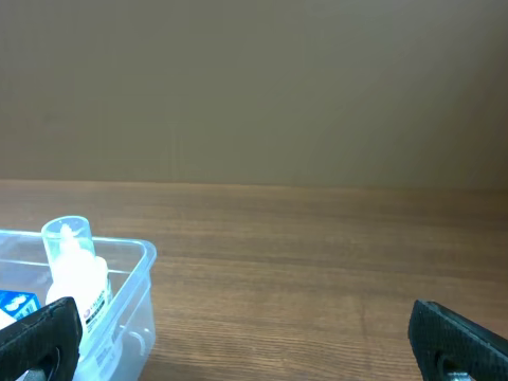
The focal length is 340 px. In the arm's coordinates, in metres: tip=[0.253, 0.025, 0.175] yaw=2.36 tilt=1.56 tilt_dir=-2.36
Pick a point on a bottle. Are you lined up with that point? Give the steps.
Bottle: pixel (77, 277)
Spot straight below the gripper: below the image
Offset right in the image ≈ -0.122 m
Offset up in the image ≈ 0.116 m
Image right, in the arm's axes = (cos(yaw), sin(yaw)) = (cos(2.36), sin(2.36)) = (-0.710, 0.704)
Image up, in the arm's axes = (-sin(yaw), cos(yaw)) = (-0.704, -0.710)
Move = offset right × image right + offset up × image up = -0.122 × (-0.710, 0.704) + 0.116 × (-0.704, -0.710) = (0.005, -0.168) m
Target = tip + move = (0.253, 0.025) + (0.005, -0.168) = (0.258, -0.143) m
Length of the move = √(0.005² + (-0.168)²) = 0.168 m
Lined up (within 0.02 m)? 0.168 ≥ 0.02, so no
